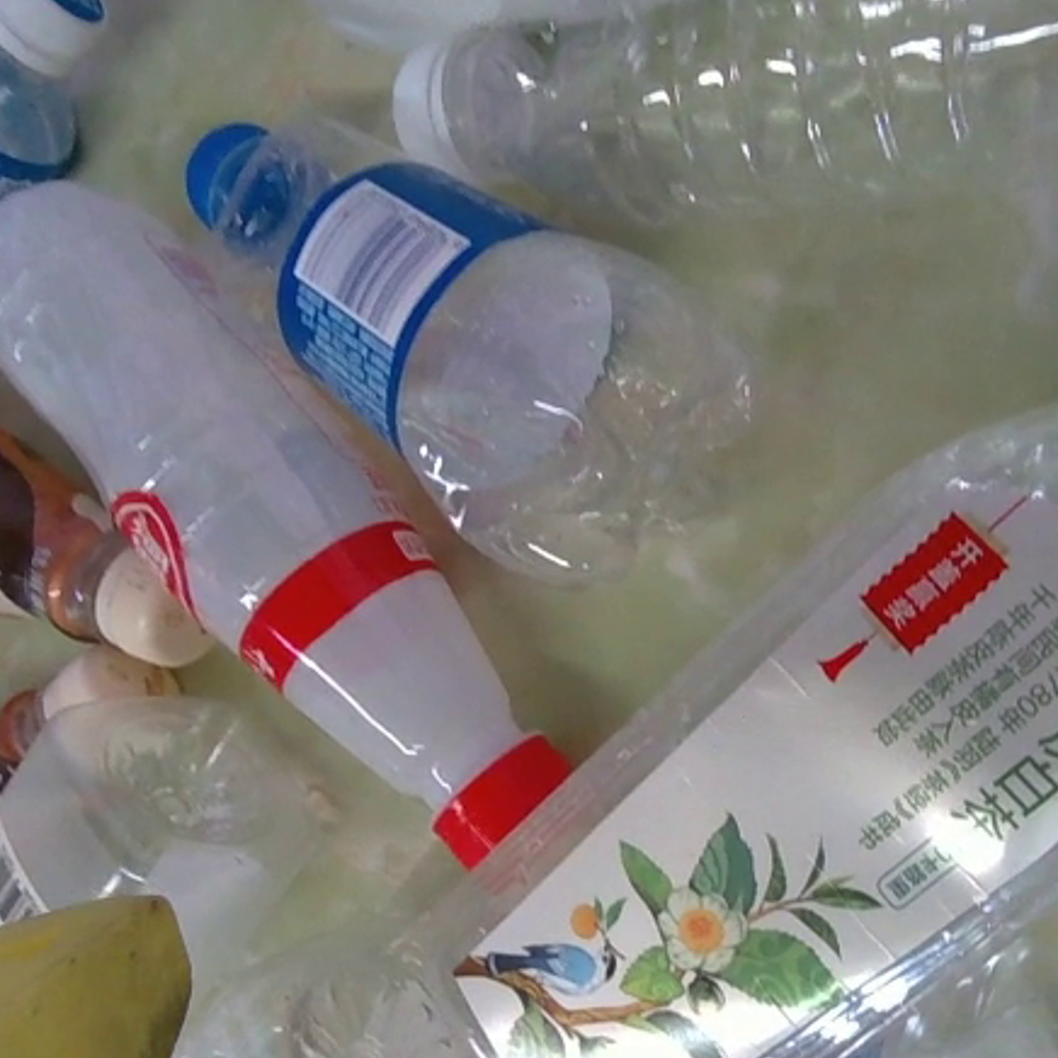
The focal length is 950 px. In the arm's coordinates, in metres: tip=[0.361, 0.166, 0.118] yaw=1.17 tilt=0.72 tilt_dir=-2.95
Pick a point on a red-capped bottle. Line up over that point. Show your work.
Red-capped bottle: at (314, 588)
Where the gripper would land: (788, 859)
Error right in the picture ≈ -0.105 m
Error up in the picture ≈ 0.048 m
Picture right, in the arm's axes = (cos(yaw), sin(yaw)) = (cos(1.17), sin(1.17)) = (0.390, 0.921)
Picture up, in the arm's axes = (-sin(yaw), cos(yaw)) = (-0.921, 0.390)
Move = error right × picture right + error up × picture up = -0.105 × (0.390, 0.921) + 0.048 × (-0.921, 0.390) = (-0.085, -0.078) m
New position = tip + move = (0.361, 0.166) + (-0.085, -0.078) = (0.276, 0.088) m
Distance to move = √((-0.085)² + (-0.078)²) = 0.115 m
Lined up before moving (within 0.02 m)? 0.115 ≥ 0.02, so no
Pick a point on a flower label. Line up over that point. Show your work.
Flower label: at (869, 755)
Where the gripper would land: (788, 859)
Error right in the picture ≈ 0.012 m
Error up in the picture ≈ 0.015 m
Picture right, in the arm's axes = (cos(yaw), sin(yaw)) = (cos(1.17), sin(1.17)) = (0.390, 0.921)
Picture up, in the arm's axes = (-sin(yaw), cos(yaw)) = (-0.921, 0.390)
Move = error right × picture right + error up × picture up = 0.012 × (0.390, 0.921) + 0.015 × (-0.921, 0.390) = (-0.009, 0.017) m
New position = tip + move = (0.361, 0.166) + (-0.009, 0.017) = (0.352, 0.183) m
Distance to move = √((-0.009)² + 0.017²) = 0.019 m
Lined up before moving (within 0.02 m)? 0.019 < 0.02, so yes
